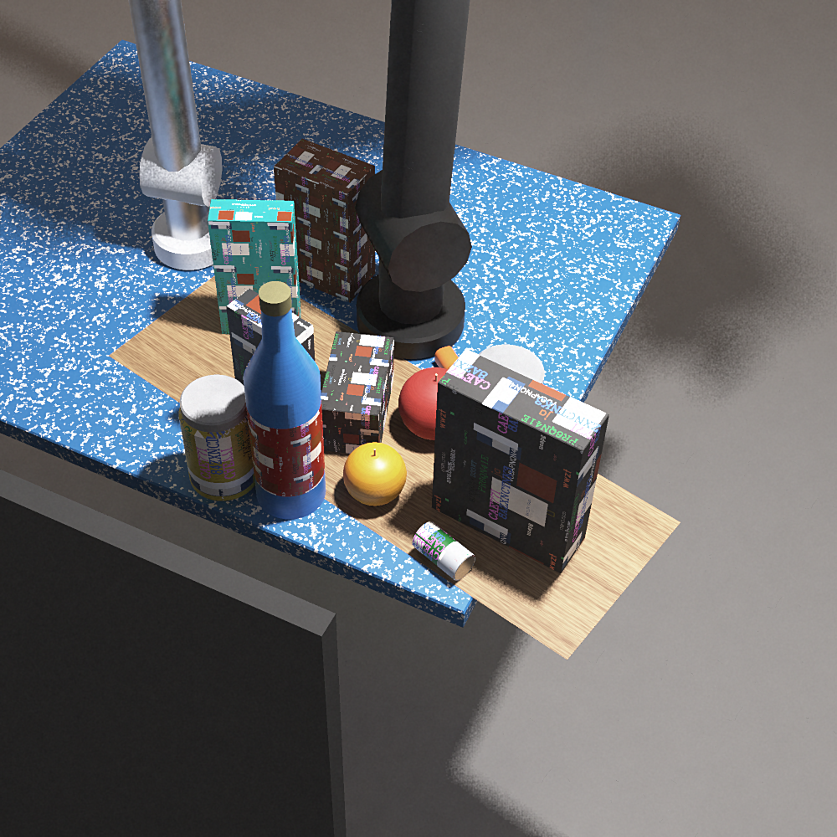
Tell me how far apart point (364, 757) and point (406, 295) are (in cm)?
86.2

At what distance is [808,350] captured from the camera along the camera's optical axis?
2.691 m

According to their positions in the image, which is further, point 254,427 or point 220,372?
point 220,372

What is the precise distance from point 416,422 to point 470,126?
1.818 metres

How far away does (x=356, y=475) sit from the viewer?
4.641 ft

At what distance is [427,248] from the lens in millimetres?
1479

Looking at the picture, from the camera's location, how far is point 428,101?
4.440ft

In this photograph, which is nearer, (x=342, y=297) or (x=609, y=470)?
(x=342, y=297)

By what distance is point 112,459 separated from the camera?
1.490 meters

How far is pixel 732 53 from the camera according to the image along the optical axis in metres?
3.373

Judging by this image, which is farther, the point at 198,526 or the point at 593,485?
the point at 198,526

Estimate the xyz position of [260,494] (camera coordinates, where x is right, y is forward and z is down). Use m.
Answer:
(-0.169, 1.431, 0.081)

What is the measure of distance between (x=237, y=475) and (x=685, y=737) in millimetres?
1033

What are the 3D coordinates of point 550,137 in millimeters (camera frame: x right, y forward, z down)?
(309, 3130, -658)

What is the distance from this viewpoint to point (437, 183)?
1.439m

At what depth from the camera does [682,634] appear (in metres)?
2.246

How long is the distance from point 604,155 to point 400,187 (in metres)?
1.749
